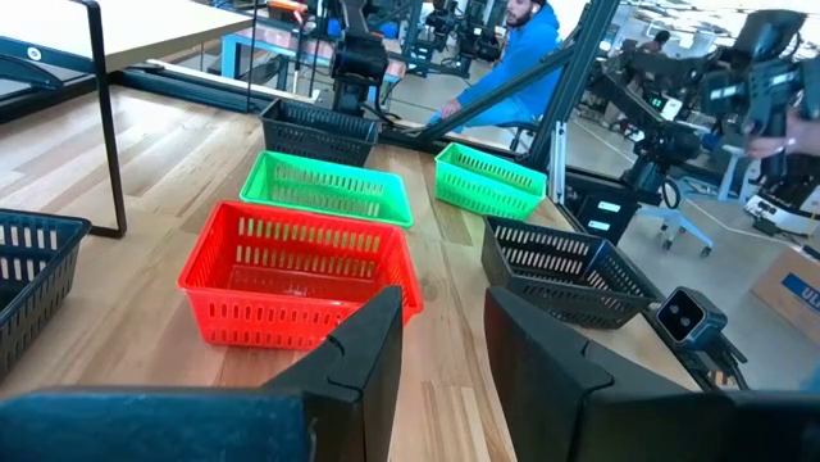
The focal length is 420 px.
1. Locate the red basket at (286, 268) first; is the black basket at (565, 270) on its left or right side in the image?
Right.
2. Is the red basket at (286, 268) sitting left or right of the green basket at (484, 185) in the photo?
Left.
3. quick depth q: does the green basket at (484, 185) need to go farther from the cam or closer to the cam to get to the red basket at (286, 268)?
Closer.
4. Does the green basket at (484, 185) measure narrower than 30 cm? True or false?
True.
